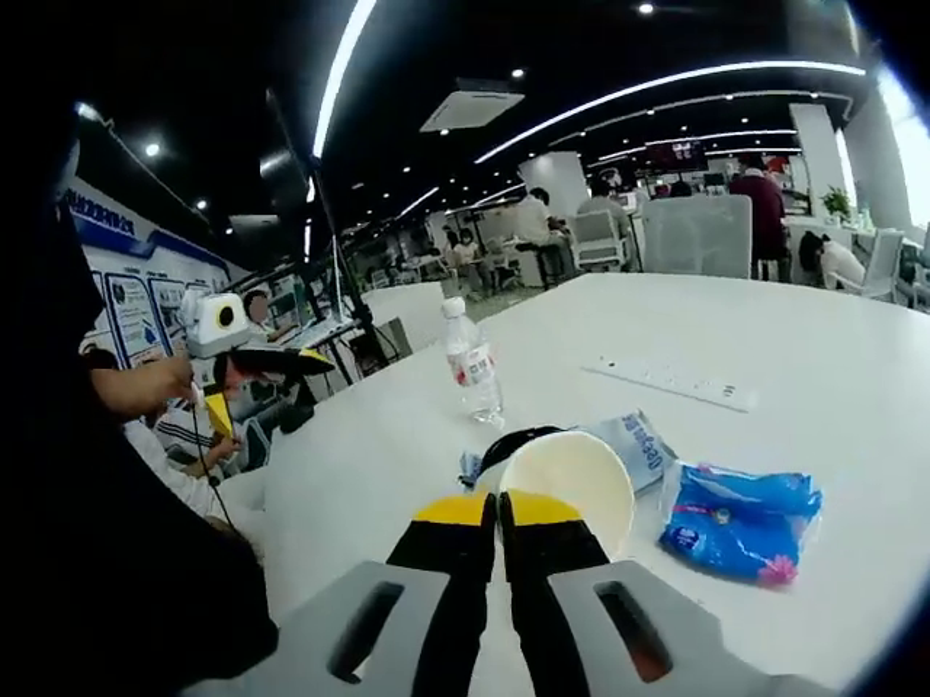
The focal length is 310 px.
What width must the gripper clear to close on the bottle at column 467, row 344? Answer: about 5.8 cm
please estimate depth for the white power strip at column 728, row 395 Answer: about 32.9 cm
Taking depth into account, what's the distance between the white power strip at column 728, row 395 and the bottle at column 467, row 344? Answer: about 37.2 cm
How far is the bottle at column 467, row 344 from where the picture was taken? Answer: about 40.8 cm
